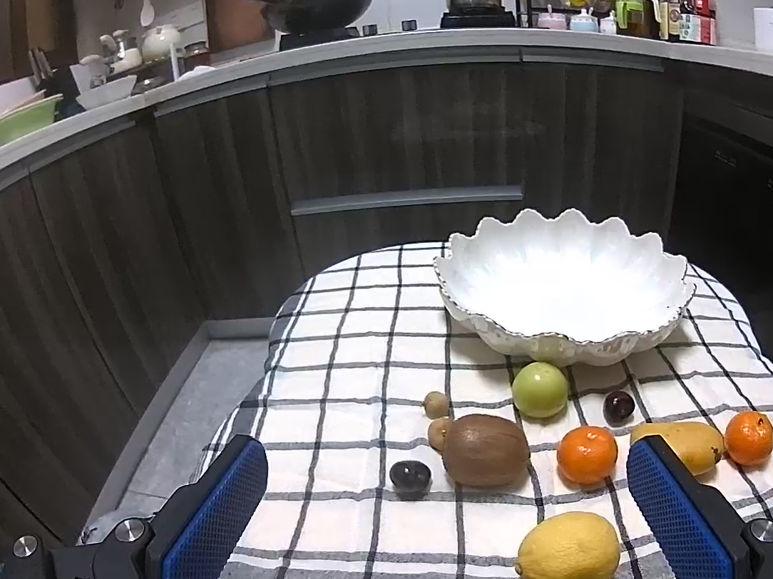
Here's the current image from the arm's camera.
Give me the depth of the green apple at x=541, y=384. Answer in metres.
Approximately 0.352 metres.
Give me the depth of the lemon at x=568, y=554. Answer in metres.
Approximately 0.210 metres.
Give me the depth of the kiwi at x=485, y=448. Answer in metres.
Approximately 0.290 metres.
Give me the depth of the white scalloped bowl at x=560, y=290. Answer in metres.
Approximately 0.532 metres.
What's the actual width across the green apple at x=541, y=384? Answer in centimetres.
4.7 centimetres or so.
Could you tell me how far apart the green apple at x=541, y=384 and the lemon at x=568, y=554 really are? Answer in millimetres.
They're about 161 millimetres apart.
